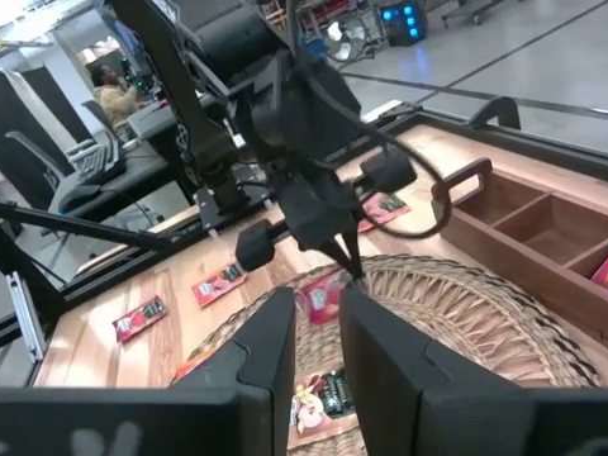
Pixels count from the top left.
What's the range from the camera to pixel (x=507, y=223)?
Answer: Its depth is about 37.8 cm.
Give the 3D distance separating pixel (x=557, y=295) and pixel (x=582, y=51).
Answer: Just about 319.7 cm.
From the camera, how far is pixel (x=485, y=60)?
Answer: 329.6 cm, roughly.
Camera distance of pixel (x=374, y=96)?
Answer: Pixel (x=374, y=96) sits about 361.3 cm away.
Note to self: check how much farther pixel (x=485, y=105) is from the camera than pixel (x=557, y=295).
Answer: Approximately 28.1 cm.
